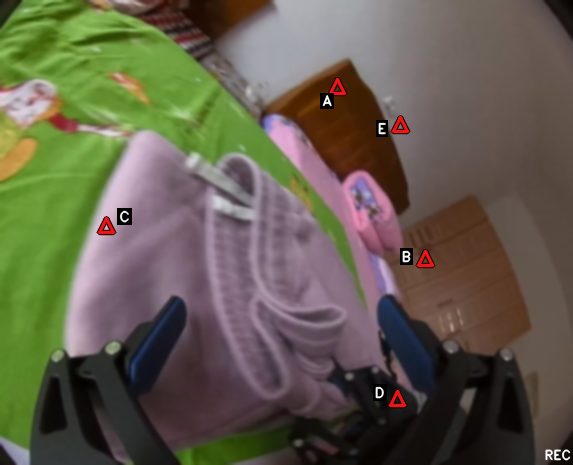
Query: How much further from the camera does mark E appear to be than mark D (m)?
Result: 1.49 m
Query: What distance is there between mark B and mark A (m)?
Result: 2.44 m
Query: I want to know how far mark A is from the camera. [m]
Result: 1.28 m
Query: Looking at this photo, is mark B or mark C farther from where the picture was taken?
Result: Mark B
